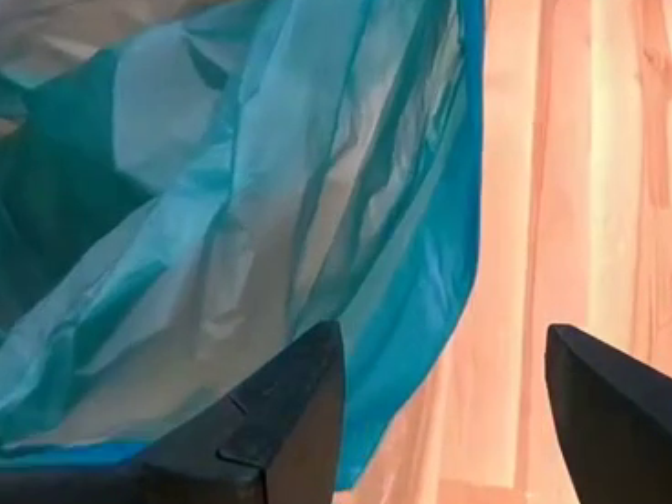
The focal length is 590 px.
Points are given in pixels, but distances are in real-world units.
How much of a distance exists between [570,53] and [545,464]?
30.9 centimetres

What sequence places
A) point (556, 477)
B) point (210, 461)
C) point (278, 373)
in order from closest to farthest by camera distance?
point (210, 461) → point (278, 373) → point (556, 477)

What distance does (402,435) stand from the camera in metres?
0.336

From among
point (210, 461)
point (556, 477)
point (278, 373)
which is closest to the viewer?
point (210, 461)

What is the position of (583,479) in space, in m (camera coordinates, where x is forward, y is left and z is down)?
(0.085, -0.037, 0.034)

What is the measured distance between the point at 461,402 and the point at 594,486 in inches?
10.66

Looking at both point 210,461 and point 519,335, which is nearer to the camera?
point 210,461

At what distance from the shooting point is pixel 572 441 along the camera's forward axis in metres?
0.089

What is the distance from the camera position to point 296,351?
0.301ft

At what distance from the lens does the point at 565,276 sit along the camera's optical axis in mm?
377

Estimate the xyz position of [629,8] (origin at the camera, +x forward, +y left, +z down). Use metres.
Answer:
(0.471, -0.246, -0.205)

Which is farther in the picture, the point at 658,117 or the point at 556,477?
the point at 658,117

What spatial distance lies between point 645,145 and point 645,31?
0.112 meters

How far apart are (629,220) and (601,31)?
168 mm

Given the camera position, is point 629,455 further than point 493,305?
No

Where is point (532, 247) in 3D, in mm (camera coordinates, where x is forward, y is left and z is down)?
(384, -131, -3)

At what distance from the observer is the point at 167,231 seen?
4.46 inches

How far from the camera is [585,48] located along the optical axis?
0.450m

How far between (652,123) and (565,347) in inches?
16.20

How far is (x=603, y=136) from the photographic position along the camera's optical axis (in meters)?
0.421

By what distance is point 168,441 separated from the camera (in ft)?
0.217

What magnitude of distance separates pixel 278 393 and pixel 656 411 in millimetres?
47

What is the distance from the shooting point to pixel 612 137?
1.380 ft
